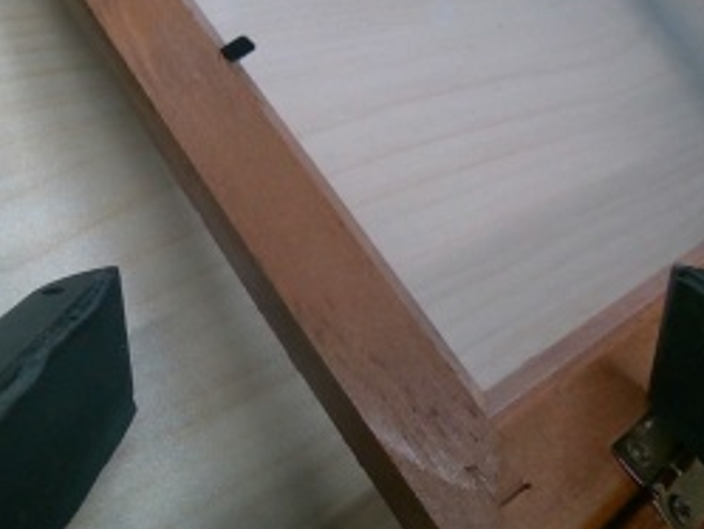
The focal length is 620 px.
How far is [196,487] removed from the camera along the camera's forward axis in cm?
11.0

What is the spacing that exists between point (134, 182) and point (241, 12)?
62 mm

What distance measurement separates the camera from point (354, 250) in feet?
0.29

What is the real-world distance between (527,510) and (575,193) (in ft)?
0.43

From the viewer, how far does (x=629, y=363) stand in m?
0.10

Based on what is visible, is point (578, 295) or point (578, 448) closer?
point (578, 448)

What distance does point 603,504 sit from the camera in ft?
0.29

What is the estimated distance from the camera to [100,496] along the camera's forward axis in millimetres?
102

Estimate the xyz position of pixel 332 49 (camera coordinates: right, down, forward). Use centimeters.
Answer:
(-0.6, -6.0, 17.2)

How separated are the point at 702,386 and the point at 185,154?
0.251 ft

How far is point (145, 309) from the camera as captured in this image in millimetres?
119

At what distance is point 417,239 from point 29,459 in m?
0.11

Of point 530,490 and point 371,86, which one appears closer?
point 530,490

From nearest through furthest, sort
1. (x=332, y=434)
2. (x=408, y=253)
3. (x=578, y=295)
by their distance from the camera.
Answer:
(x=332, y=434)
(x=408, y=253)
(x=578, y=295)

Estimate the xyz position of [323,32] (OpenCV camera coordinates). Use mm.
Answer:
(-8, -66, 173)

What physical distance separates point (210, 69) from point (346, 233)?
0.04 meters

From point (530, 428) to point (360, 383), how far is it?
0.095 feet

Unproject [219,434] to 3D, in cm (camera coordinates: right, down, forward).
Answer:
(-2.5, 3.2, 11.6)

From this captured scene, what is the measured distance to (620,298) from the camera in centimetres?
18.3

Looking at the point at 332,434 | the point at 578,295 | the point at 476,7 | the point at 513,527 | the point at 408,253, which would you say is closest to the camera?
the point at 513,527

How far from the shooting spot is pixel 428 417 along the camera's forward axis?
87 mm

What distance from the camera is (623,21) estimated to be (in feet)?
0.85

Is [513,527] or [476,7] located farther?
[476,7]
